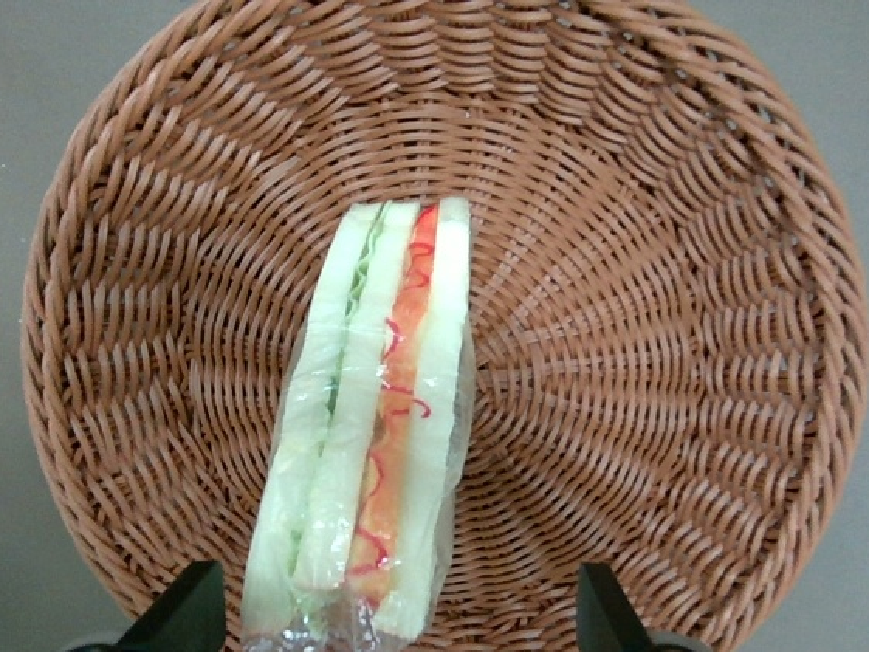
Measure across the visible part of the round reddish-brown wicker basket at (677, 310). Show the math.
Actual size ≈ 29.6 cm
Edge pixels: (24, 371), (868, 371)
Size in pixels = 868 - 24 = 844 px
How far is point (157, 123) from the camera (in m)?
0.202
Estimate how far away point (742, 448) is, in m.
0.235
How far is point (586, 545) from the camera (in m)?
0.262
